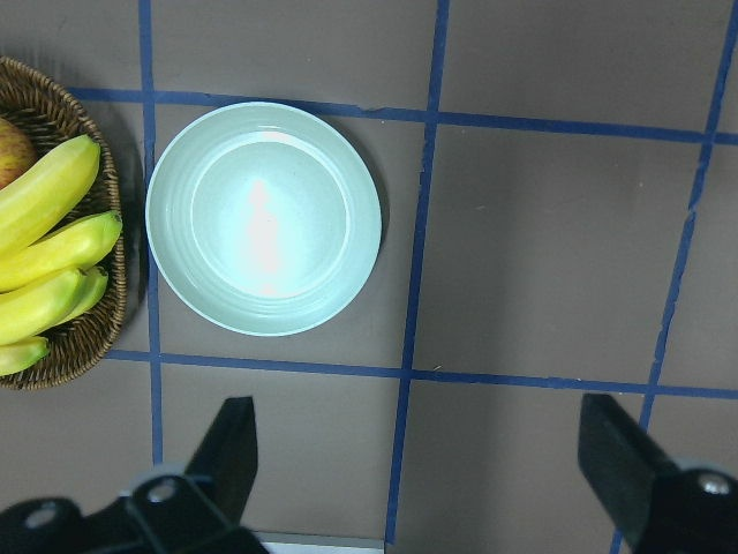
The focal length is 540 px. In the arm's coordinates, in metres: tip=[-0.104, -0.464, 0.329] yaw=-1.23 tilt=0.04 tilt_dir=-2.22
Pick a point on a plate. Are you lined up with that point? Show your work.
Plate: at (265, 218)
Going straight down, the gripper lands at: (391, 231)
Gap right in the picture ≈ -0.110 m
Gap up in the picture ≈ 0.013 m
Picture right, in the arm's axes = (cos(yaw), sin(yaw)) = (cos(-1.23), sin(-1.23)) = (0.334, -0.942)
Picture up, in the arm's axes = (-sin(yaw), cos(yaw)) = (0.942, 0.334)
Move = gap right × picture right + gap up × picture up = -0.110 × (0.334, -0.942) + 0.013 × (0.942, 0.334) = (-0.024, 0.108) m
New position = tip + move = (-0.104, -0.464) + (-0.024, 0.108) = (-0.128, -0.356) m
Distance to move = √((-0.024)² + 0.108²) = 0.111 m
Lined up (within 0.02 m)? 0.111 ≥ 0.02, so no
